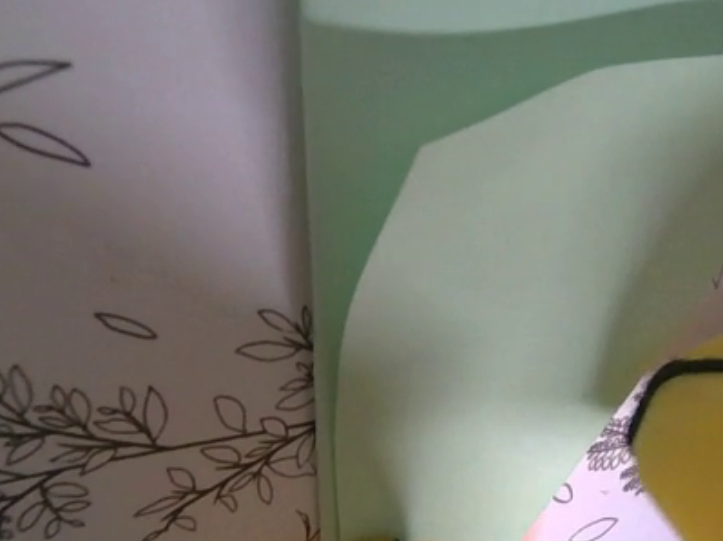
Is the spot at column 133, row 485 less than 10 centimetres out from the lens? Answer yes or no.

yes

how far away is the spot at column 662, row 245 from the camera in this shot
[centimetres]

8.4 centimetres

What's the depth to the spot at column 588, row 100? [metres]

0.072 metres

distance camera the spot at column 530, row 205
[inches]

2.8 inches

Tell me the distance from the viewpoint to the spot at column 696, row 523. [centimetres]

8.0 centimetres

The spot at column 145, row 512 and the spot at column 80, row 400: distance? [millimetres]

15 millimetres

